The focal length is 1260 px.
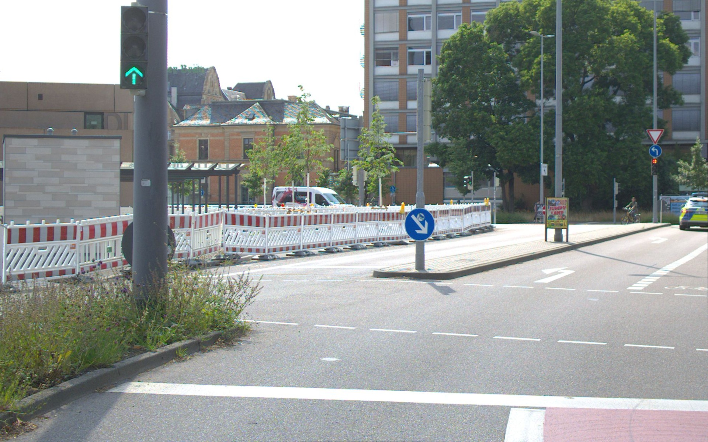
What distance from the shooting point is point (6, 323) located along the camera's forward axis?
869 centimetres

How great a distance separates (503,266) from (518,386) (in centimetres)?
1513

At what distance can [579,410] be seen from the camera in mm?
9158

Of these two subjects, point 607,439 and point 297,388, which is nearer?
point 607,439

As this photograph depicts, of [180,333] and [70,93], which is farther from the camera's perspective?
[70,93]

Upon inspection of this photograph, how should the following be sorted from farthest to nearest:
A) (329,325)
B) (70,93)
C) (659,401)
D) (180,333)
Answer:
(70,93) > (329,325) > (180,333) > (659,401)

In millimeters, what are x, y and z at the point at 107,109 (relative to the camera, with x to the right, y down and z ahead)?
(-13127, -5696, 67795)

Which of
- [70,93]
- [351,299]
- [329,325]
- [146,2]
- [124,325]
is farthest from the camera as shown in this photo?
[70,93]

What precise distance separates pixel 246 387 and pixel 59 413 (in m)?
1.81

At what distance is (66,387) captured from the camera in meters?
8.84

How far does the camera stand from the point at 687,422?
867 centimetres

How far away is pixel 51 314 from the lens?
9157 millimetres

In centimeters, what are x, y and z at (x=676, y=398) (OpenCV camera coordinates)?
(252, 140, 981)

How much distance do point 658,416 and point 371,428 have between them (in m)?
2.20

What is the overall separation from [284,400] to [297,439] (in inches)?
56.9

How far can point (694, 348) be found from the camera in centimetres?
1300

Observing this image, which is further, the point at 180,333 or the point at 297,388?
the point at 180,333

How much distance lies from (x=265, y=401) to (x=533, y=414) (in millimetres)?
1912

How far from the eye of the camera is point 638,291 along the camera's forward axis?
19954 mm

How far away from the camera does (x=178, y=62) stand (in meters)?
12.6

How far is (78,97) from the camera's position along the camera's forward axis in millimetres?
67329

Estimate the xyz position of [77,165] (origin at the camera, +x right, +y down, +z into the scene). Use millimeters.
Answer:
(-6578, -1230, 30351)

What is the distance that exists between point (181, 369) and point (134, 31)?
355cm
